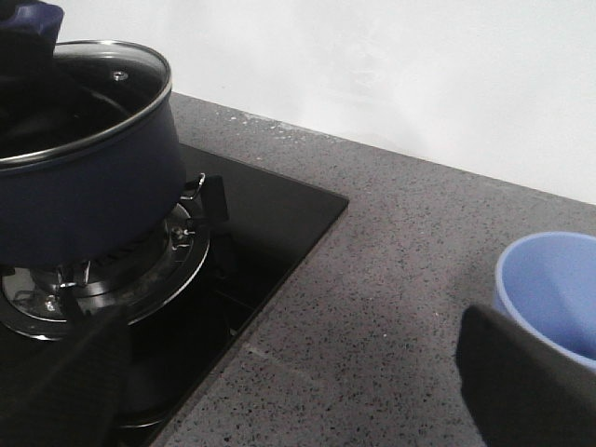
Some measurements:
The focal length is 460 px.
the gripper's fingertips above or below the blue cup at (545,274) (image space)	below
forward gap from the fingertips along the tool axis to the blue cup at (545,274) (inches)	5.1
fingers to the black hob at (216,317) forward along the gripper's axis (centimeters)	19.0
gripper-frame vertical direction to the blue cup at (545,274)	down
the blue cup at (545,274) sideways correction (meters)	0.133 to the right
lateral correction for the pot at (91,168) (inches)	4.7 to the left
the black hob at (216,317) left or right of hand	left
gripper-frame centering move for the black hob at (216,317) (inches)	2.4 to the left, 4.7 down
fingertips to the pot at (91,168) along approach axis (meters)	0.154
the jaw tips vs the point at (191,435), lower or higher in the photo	higher
